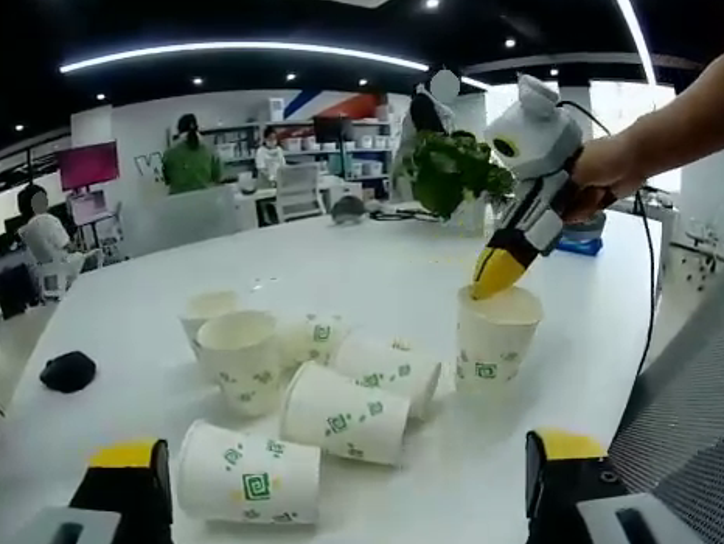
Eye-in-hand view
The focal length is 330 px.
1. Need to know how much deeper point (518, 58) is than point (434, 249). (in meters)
3.23
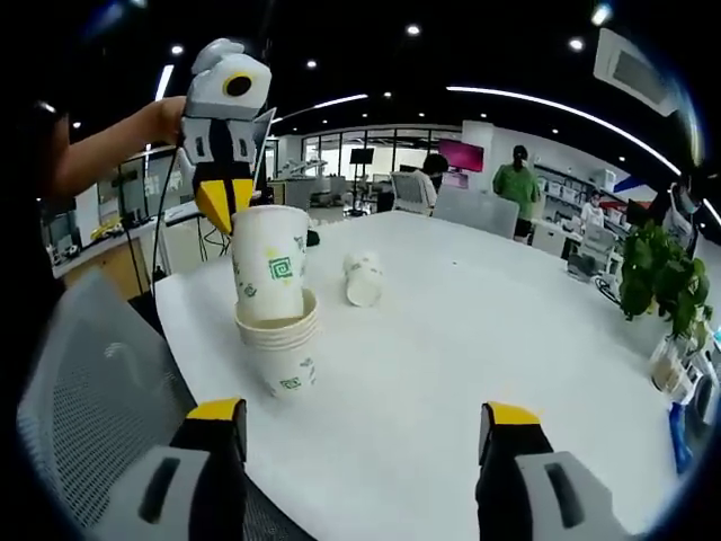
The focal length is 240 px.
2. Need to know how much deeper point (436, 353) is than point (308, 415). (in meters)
0.07
